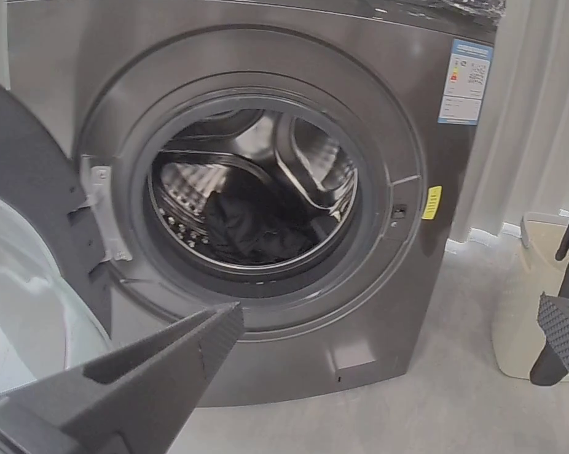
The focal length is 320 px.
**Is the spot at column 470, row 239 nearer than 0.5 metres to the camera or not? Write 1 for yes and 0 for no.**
0

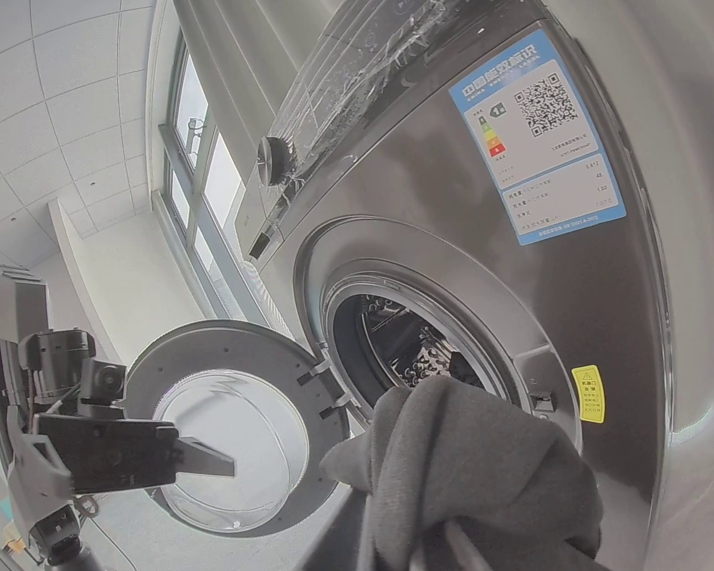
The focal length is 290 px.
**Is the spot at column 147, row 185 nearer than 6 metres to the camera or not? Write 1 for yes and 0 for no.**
1

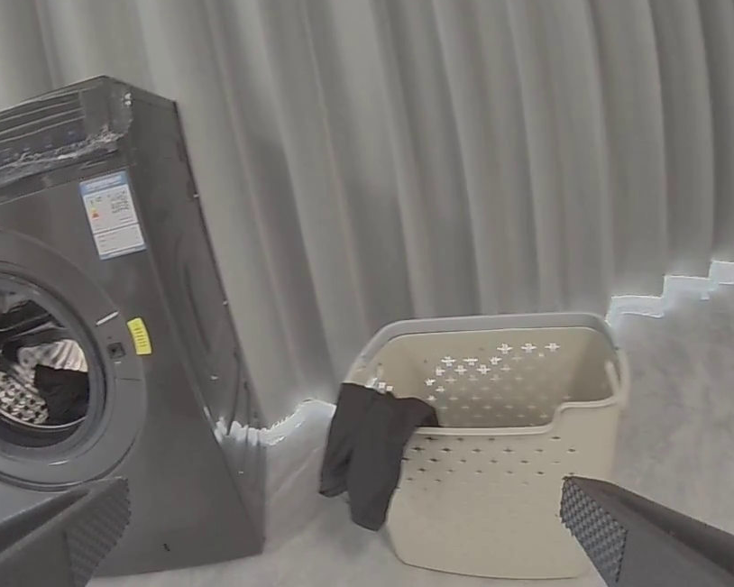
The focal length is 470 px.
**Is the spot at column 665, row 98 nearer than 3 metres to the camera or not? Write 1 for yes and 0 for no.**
1

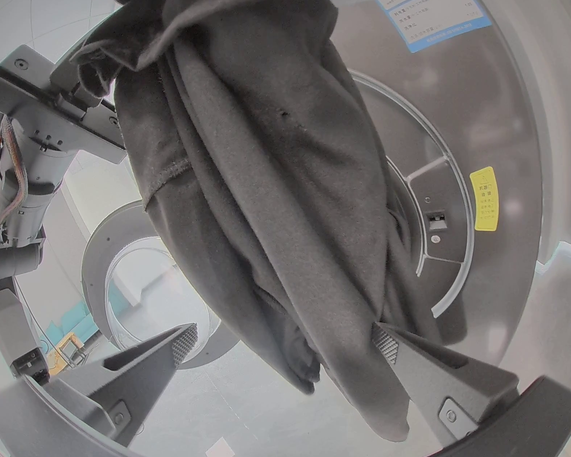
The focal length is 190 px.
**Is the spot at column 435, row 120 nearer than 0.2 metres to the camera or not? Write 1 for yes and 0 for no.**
1

